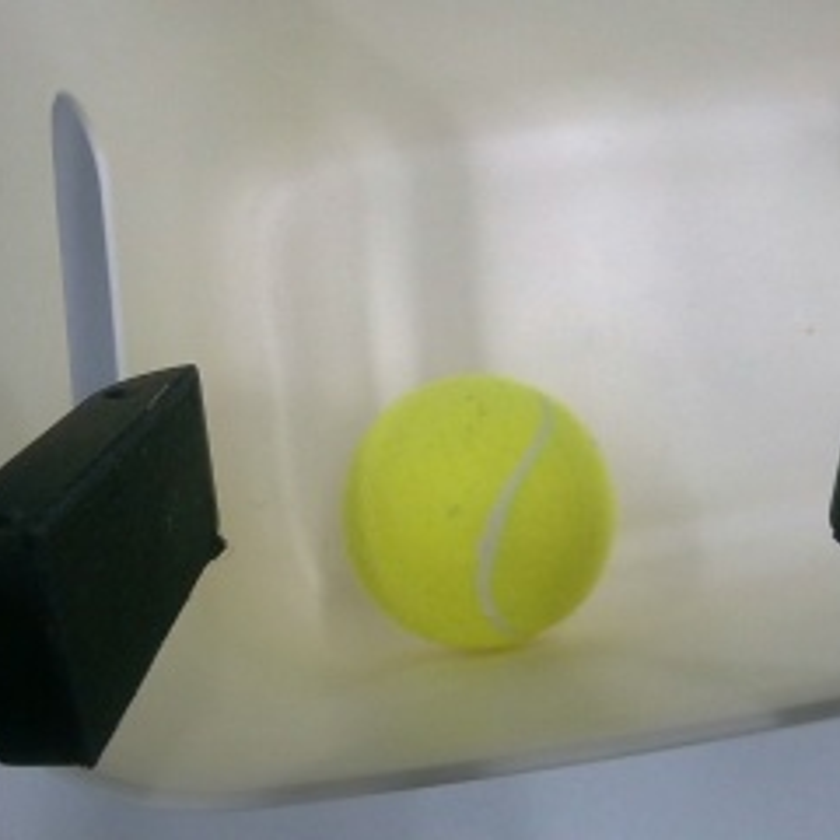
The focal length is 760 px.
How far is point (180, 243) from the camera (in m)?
0.207
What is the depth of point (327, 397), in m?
0.252
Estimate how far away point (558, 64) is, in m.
0.245
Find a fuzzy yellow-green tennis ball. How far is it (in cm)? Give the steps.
Location: (481, 512)
Endpoints: (479, 376), (479, 649)
Apparent span = 649 − 376 = 273 px
Actual span ≈ 7.7 cm
Distance = focal length × actual span / apparent span = 760 × 7.7 / 273 = 21.4 cm
